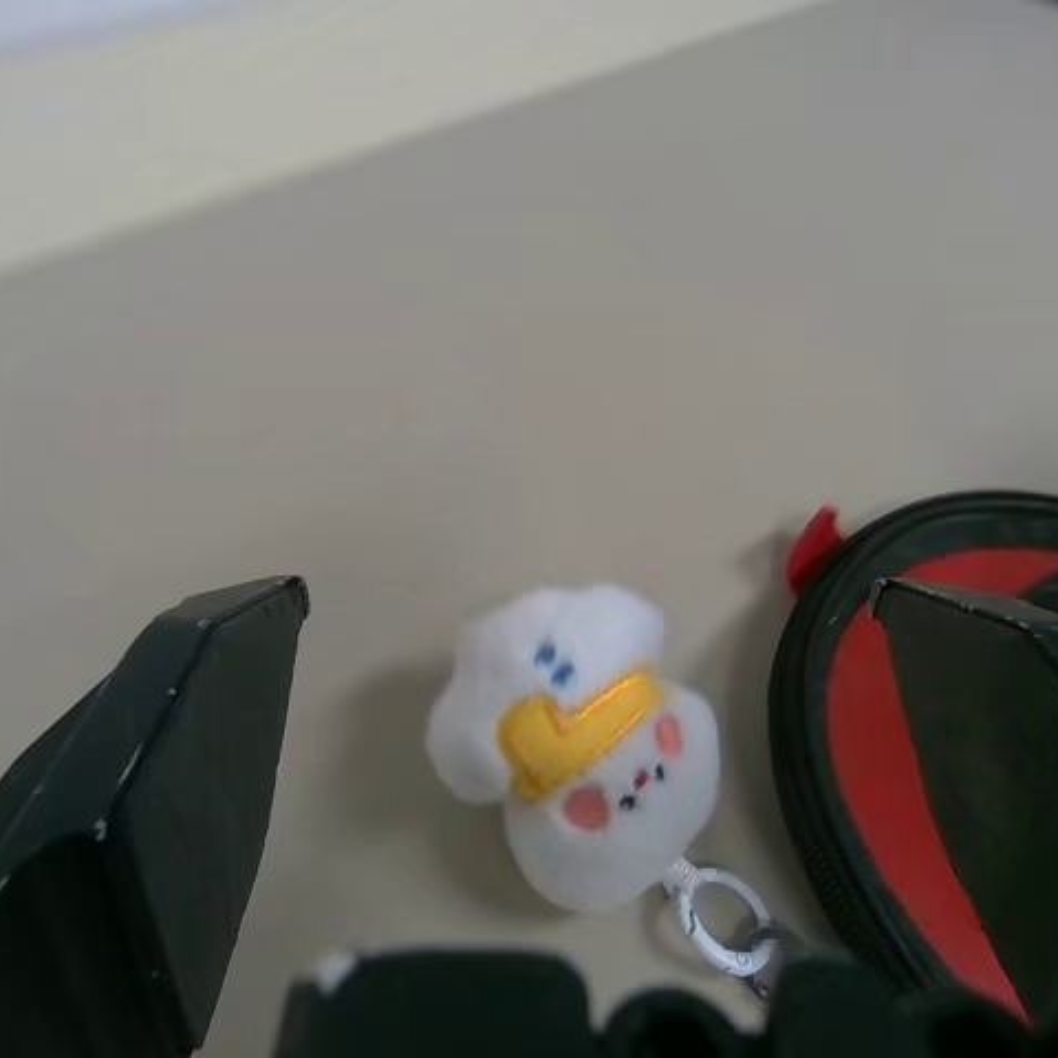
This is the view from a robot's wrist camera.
the white plush toy - width: 0.051 meters
the white plush toy depth (from camera): 0.170 meters
